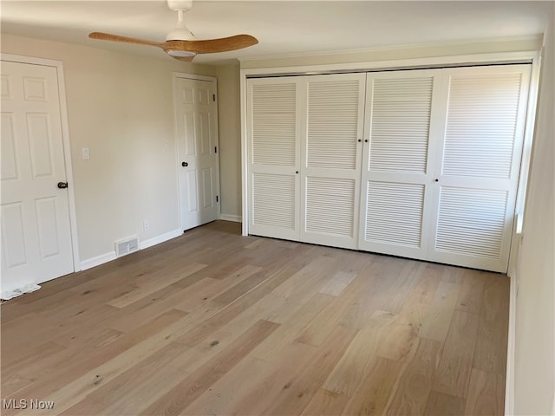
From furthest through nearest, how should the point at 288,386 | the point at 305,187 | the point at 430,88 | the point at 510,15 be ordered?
the point at 305,187, the point at 430,88, the point at 510,15, the point at 288,386

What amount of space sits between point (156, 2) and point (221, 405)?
237cm

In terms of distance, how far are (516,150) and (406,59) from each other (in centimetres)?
137

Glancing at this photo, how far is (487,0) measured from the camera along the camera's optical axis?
8.27ft

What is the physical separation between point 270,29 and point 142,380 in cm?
271

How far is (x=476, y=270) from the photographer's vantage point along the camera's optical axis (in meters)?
4.20

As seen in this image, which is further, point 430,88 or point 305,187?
point 305,187

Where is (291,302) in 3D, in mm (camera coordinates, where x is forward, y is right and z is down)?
(3508, 121, 793)

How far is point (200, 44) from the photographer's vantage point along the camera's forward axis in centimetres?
264

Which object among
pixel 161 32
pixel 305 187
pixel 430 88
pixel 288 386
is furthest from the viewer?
pixel 305 187

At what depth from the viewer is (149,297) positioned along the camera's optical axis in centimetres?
357

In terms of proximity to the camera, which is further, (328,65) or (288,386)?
(328,65)

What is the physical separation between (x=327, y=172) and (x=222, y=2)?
2.62 m

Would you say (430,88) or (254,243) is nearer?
(430,88)

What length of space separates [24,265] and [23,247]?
166 mm

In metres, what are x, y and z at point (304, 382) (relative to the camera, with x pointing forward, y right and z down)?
(2.44, 0.16, 1.02)

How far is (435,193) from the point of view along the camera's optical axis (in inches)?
168

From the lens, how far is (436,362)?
2.63 m

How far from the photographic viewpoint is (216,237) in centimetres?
542

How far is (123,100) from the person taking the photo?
4512mm

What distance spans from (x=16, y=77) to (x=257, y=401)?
3268 mm

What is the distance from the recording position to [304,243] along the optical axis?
5.15 m

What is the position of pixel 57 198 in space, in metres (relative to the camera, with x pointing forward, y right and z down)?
(3.96, -2.09, -0.09)
